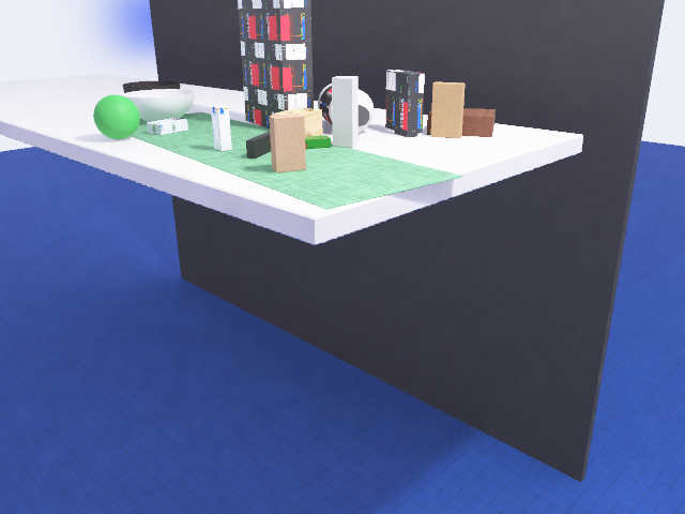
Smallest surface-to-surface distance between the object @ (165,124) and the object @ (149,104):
3 centimeters
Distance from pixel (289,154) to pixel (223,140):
16 centimeters
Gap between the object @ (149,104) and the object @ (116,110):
7 centimeters
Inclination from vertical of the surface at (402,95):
0 degrees
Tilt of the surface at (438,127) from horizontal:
90 degrees
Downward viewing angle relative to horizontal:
22 degrees
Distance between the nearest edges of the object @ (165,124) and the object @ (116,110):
2 centimeters
